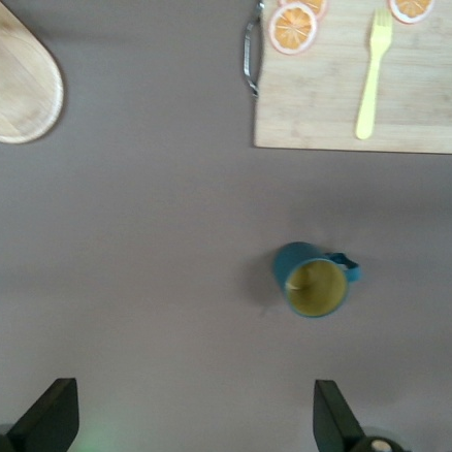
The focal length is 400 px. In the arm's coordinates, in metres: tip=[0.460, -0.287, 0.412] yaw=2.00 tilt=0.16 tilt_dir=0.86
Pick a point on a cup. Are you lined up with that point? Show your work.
Cup: pixel (313, 281)
Going straight down, the gripper lands at: (193, 227)
Offset right in the picture ≈ 0.171 m
Offset up in the picture ≈ -0.079 m
Picture right, in the arm's axes = (cos(yaw), sin(yaw)) = (cos(2.00), sin(2.00)) = (-0.416, 0.909)
Picture up, in the arm's axes = (-sin(yaw), cos(yaw)) = (-0.909, -0.416)
Move = offset right · picture right + offset up · picture up = 0.171 · (-0.416, 0.909) + (-0.079) · (-0.909, -0.416) = (0.001, 0.188) m
Goal = tip + move = (0.460, -0.287) + (0.001, 0.188) = (0.461, -0.099) m
Distance to move = √(0.001² + 0.188²) = 0.188 m
Lined up (within 0.02 m)? 0.188 ≥ 0.02, so no
